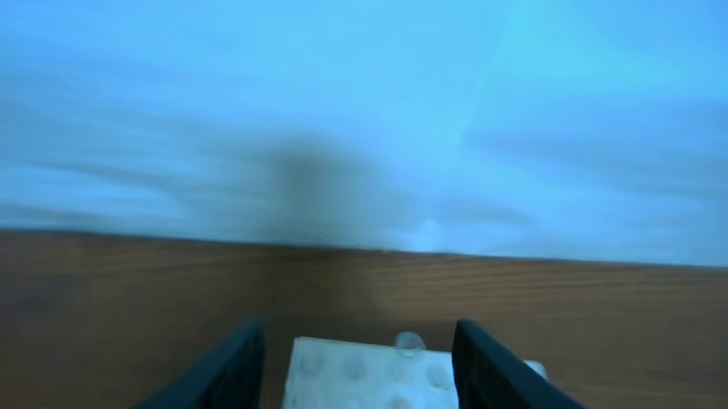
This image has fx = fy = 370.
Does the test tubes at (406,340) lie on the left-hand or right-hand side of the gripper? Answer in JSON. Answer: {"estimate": "right"}
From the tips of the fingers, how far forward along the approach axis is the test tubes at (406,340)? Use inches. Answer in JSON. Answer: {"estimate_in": 4.9}
